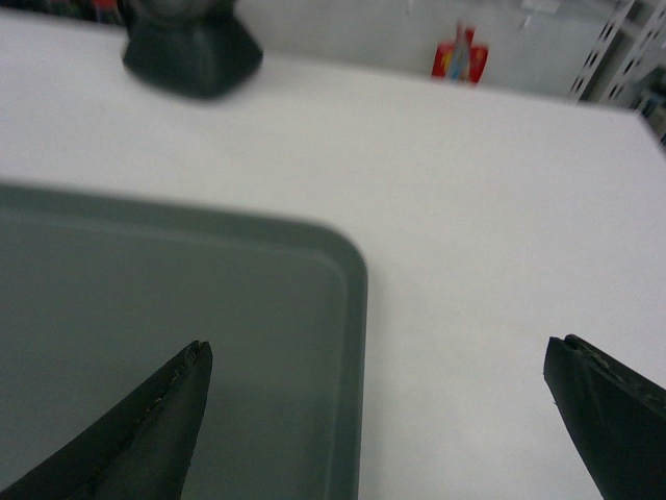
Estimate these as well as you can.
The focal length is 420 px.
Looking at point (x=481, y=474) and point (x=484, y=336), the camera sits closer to point (x=481, y=474).
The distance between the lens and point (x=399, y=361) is 19 cm.
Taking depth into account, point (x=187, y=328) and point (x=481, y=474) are 14 cm apart.
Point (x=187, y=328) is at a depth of 19 cm.
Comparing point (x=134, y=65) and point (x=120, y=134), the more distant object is point (x=134, y=65).
